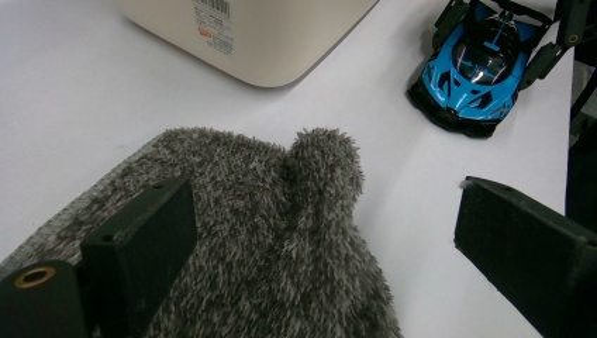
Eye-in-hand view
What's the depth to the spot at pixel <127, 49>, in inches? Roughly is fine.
9 inches
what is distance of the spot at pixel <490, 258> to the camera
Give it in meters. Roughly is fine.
0.08 meters
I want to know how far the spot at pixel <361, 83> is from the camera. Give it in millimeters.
237 millimeters
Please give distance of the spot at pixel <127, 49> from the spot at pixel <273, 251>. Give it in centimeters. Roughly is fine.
20 centimeters
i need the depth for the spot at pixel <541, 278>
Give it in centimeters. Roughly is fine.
7 centimeters
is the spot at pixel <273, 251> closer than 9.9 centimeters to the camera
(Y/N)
N
